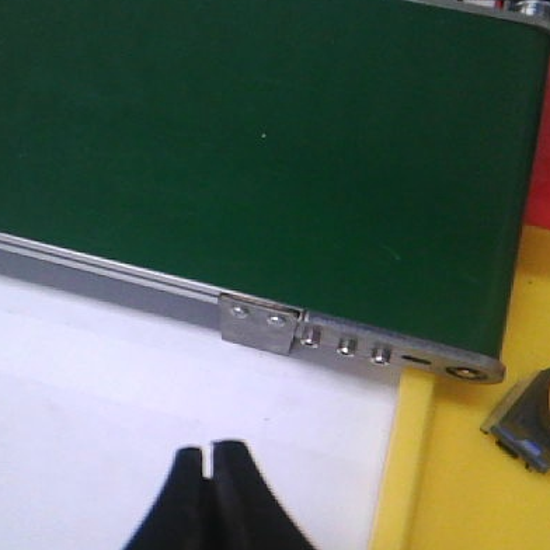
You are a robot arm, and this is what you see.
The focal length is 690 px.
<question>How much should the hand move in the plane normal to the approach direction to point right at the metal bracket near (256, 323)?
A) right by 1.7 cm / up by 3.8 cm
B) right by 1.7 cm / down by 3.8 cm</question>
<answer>B)</answer>
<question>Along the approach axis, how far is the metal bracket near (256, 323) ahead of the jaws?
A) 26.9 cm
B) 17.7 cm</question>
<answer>B)</answer>
